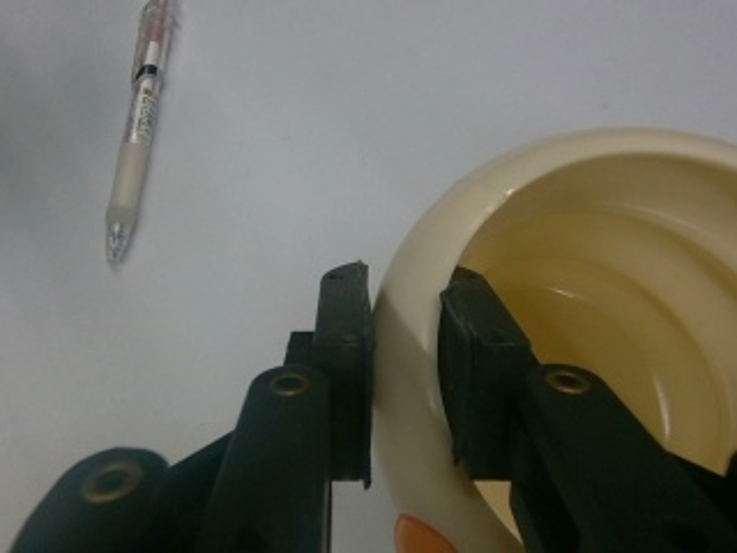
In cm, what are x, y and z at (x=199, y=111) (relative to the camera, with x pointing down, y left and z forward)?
(-7.7, 7.9, 22.9)

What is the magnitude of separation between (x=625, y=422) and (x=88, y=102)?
0.262m

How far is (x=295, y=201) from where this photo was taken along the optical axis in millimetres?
210

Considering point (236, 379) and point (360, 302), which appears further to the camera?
point (236, 379)

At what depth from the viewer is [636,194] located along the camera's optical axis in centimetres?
10.5

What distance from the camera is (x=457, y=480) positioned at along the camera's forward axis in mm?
75

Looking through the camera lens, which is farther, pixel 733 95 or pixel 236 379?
pixel 733 95

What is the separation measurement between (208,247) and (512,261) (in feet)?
0.407

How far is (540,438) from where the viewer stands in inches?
2.37

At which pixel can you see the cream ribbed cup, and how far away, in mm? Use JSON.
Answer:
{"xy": [671, 286], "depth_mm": 124}

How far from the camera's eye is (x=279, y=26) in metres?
0.242

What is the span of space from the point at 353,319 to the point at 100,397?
0.511ft

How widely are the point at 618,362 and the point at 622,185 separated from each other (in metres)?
0.068

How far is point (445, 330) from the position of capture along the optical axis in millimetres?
78

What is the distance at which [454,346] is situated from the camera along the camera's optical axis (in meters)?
0.074

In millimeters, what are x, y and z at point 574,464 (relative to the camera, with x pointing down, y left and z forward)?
(20, -22, 53)

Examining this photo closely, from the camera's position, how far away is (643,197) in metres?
0.105

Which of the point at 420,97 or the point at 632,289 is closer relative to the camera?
the point at 632,289
